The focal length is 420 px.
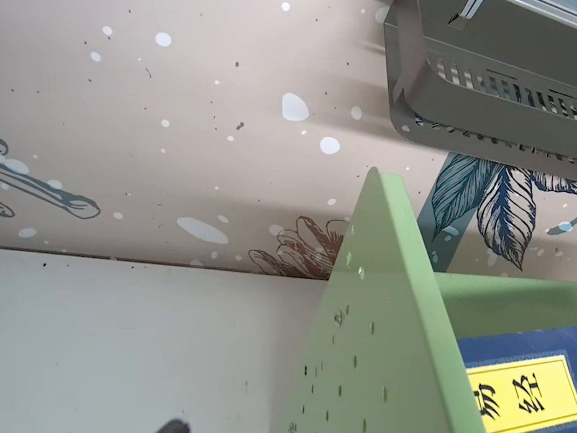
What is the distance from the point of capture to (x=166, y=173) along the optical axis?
530 mm

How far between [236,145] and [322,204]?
0.130 meters

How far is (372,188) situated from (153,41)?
0.994 ft

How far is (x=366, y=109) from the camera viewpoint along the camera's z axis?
469 mm

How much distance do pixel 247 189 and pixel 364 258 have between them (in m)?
0.343

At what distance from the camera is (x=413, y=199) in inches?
21.86

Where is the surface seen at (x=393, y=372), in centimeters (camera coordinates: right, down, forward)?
(4.4, 6.0, 16.9)

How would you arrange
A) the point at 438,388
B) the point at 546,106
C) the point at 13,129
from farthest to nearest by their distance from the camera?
the point at 13,129 → the point at 546,106 → the point at 438,388

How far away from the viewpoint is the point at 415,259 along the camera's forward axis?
0.170 m

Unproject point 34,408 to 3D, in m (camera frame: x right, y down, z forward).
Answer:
(-0.225, 0.166, 0.470)

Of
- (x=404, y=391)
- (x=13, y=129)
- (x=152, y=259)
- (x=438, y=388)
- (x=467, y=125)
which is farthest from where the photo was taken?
(x=152, y=259)

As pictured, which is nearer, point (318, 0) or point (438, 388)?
point (438, 388)

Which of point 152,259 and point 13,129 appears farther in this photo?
point 152,259

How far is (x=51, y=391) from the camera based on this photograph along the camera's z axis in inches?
18.89

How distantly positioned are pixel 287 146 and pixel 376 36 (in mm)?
158

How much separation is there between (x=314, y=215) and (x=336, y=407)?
34.7 centimetres

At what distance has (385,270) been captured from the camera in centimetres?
18.9

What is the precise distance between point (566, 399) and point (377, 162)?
35.8 cm

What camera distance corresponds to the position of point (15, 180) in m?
0.537

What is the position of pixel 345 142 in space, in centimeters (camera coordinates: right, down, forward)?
(7.1, -8.3, 49.8)

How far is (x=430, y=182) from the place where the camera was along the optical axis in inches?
21.12

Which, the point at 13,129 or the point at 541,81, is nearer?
the point at 541,81

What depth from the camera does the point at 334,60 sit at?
43.3 centimetres
